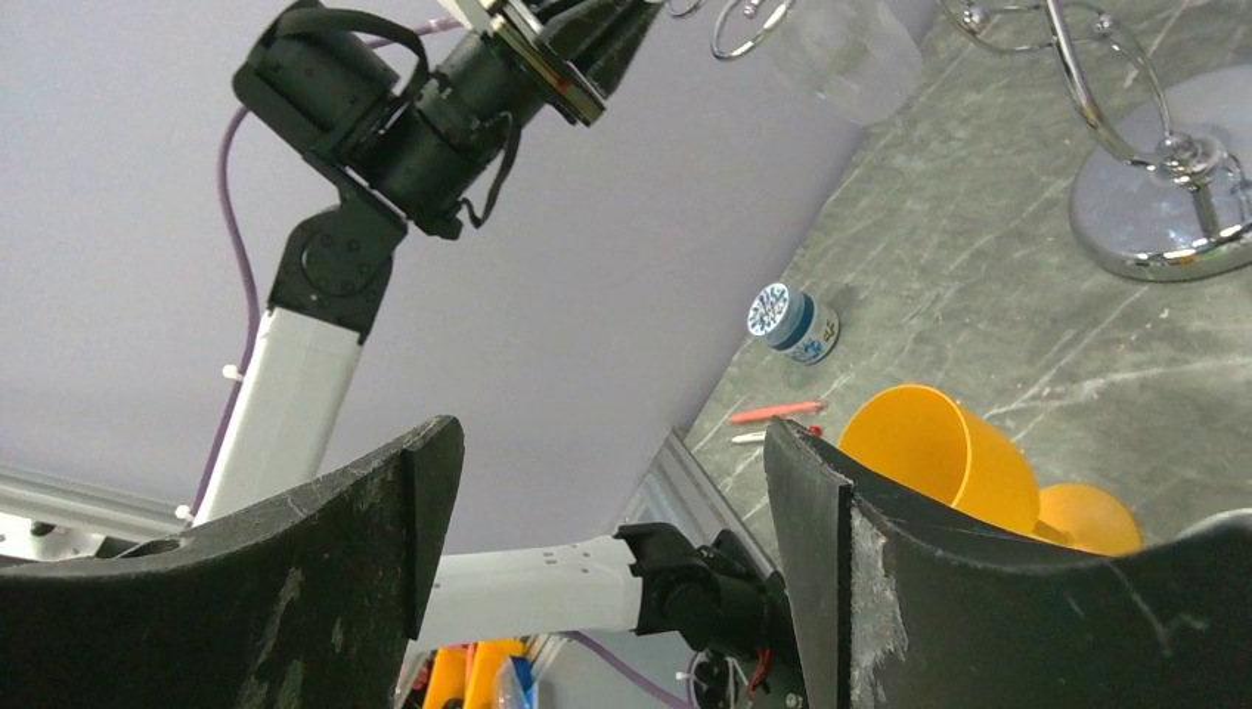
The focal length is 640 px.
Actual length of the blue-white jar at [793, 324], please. I'd guess 9.0 cm.
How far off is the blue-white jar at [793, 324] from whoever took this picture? 62.2 cm from the camera.
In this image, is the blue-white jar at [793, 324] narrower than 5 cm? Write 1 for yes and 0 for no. 0
